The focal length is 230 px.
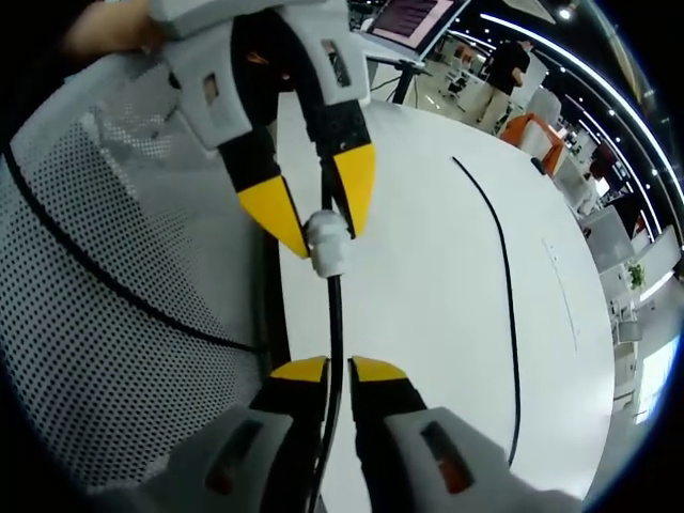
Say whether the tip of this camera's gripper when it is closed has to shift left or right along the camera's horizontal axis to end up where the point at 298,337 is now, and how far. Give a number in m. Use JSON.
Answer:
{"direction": "left", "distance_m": 0.044}

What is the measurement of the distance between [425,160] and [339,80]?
35.8 cm

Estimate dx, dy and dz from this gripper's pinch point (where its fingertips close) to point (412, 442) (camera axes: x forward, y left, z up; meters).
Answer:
(-0.085, -0.013, 0.015)

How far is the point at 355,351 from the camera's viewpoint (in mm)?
198

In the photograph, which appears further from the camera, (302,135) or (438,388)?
(302,135)

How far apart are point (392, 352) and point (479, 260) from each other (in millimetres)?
195

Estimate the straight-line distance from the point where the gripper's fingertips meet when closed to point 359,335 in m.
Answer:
0.082

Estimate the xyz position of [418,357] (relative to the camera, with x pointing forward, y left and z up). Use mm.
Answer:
(206, -77, -101)

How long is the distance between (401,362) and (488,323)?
0.141m

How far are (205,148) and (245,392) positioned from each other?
18.4 centimetres

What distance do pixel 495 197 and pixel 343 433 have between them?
0.493 m

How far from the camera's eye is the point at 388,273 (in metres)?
0.244

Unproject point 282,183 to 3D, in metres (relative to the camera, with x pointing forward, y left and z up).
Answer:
(0.092, 0.026, 0.033)

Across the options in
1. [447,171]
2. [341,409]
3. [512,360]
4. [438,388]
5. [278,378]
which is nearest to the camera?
[278,378]

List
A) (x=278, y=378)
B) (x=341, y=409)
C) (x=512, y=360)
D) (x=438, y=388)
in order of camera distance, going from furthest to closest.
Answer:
1. (x=512, y=360)
2. (x=438, y=388)
3. (x=341, y=409)
4. (x=278, y=378)

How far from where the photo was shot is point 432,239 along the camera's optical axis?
28.2cm

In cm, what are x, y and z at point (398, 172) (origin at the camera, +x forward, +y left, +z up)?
(33.5, -8.8, 13.8)

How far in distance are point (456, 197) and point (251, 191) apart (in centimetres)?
35.7

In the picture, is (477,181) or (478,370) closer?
(478,370)

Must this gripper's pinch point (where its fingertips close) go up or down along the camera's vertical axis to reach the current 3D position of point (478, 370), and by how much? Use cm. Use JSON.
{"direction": "down", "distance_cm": 7.2}

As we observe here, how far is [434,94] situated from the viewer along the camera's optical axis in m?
3.190

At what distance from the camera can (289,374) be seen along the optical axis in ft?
0.279

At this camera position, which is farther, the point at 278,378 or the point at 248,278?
the point at 248,278

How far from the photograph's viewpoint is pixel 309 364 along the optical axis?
9.7 cm

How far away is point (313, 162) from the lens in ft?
0.997

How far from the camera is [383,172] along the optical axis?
12.84 inches

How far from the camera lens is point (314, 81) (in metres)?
0.074
